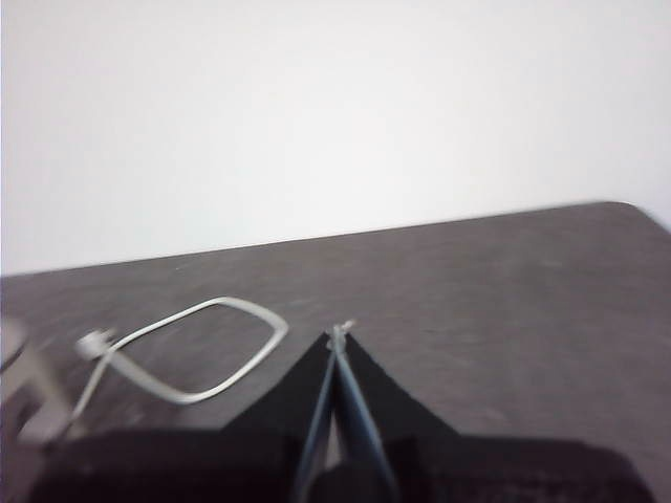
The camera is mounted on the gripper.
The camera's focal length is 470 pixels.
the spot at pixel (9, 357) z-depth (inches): 13.0
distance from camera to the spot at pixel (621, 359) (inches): 18.8
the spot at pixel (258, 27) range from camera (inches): 26.2
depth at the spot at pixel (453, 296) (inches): 24.1
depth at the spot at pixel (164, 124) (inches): 28.9
